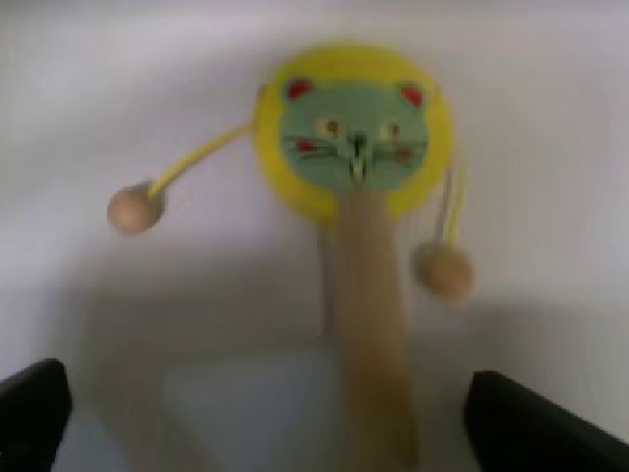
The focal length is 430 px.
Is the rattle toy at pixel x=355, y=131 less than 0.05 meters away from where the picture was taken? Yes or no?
No
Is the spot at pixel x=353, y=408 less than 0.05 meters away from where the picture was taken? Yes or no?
No
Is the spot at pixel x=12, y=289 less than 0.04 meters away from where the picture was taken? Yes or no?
No
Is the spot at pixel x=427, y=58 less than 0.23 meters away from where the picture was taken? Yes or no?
Yes
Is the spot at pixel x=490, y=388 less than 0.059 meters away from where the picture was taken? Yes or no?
No
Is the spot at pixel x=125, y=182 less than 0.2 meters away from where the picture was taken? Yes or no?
Yes
